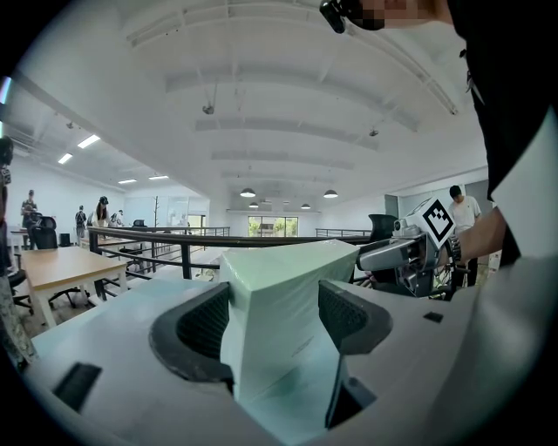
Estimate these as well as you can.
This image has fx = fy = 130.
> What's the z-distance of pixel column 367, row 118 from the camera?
around 2.39 metres
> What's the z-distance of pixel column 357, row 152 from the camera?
around 3.87 metres
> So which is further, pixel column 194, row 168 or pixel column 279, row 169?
pixel column 279, row 169
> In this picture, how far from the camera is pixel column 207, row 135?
around 3.22 metres
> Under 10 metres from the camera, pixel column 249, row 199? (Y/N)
Y
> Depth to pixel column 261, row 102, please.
around 2.33 metres
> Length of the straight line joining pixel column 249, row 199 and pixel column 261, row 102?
around 5.21 metres
